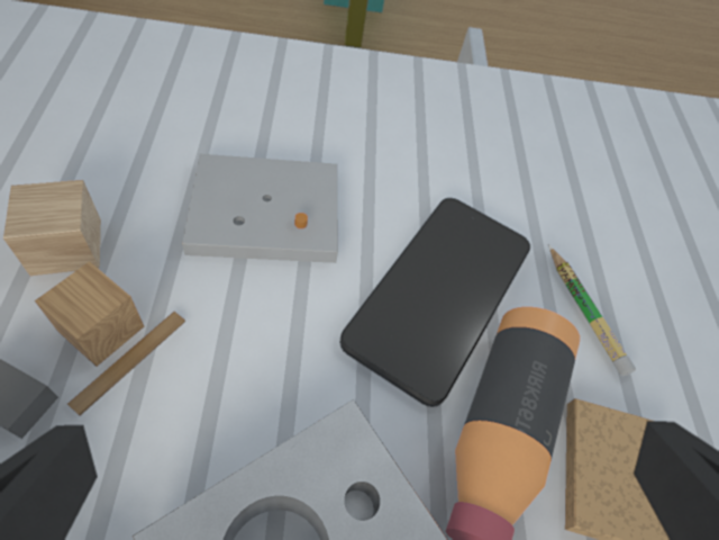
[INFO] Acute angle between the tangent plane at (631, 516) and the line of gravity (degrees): 90
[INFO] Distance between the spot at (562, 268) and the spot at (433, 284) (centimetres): 9.6
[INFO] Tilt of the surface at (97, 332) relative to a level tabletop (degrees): 89
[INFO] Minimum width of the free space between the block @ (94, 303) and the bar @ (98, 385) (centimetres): 0.6
